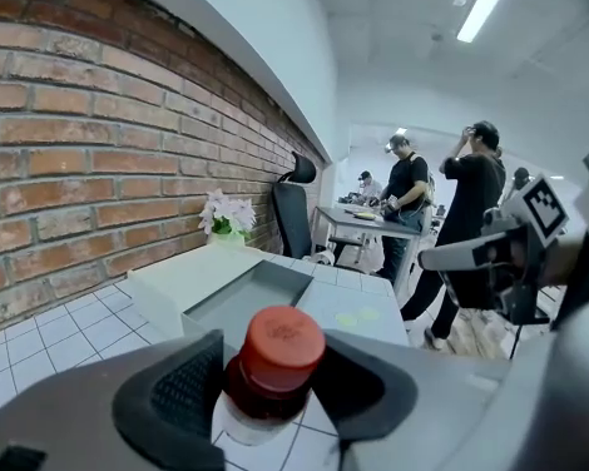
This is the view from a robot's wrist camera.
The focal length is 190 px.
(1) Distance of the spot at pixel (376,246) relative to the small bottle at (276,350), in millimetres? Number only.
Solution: 4164
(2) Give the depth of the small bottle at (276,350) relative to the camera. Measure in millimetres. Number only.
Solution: 57
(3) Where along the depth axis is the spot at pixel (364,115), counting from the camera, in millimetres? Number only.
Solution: 2478
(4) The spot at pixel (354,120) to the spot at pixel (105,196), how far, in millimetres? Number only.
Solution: 3037
